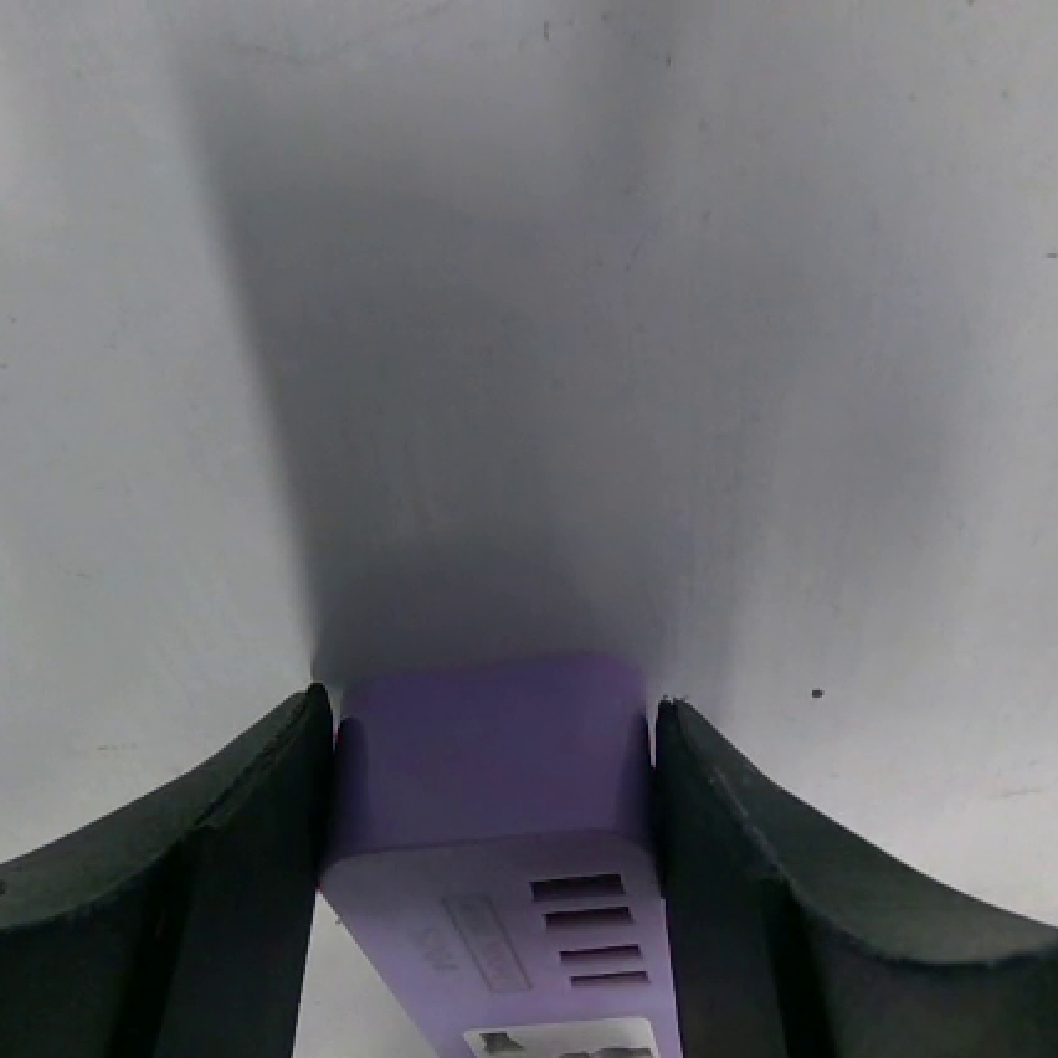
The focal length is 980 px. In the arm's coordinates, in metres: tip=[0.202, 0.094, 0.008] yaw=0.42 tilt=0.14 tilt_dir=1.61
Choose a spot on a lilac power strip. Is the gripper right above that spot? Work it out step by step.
Lilac power strip: at (488, 875)
Spot straight below the gripper: (499, 717)
Gap right in the picture ~ -0.002 m
Gap up in the picture ~ -0.001 m
Picture right, in the arm's axes = (cos(yaw), sin(yaw)) = (cos(0.42), sin(0.42)) = (0.913, 0.408)
Picture up, in the arm's axes = (-sin(yaw), cos(yaw)) = (-0.408, 0.913)
Move = gap right * picture right + gap up * picture up = -0.002 * (0.913, 0.408) + (-0.001) * (-0.408, 0.913) = (-0.001, -0.002) m
New position = tip + move = (0.202, 0.094) + (-0.001, -0.002) = (0.201, 0.092) m
Length of the move = sqrt((-0.001)**2 + (-0.002)**2) = 0.002 m
Lined up (within 0.02 m)? 0.002 < 0.02, so yes
